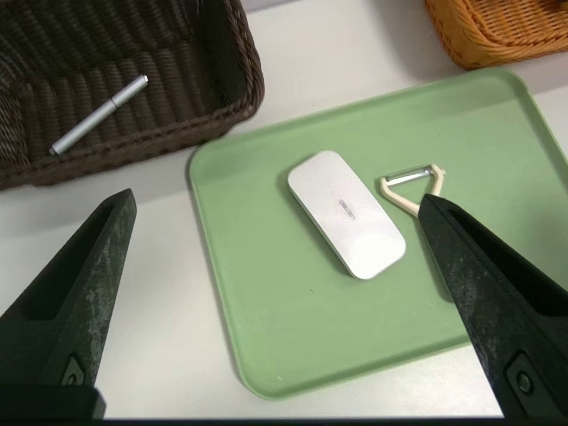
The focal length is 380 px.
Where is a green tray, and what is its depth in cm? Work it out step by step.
Location: (283, 331)
Edges: (369, 99), (440, 352)
Span in the image = √((440 − 369)² + (352 − 99)²) = 263 px
Actual span ≈ 27.4 cm
Depth = focal length × actual span ÷ span in the image = 380 × 27.4 ÷ 263 = 39.6 cm
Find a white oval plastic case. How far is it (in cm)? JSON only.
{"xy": [347, 213], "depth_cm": 36.7}
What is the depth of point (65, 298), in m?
0.08
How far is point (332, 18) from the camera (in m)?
0.47
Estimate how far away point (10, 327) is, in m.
0.07
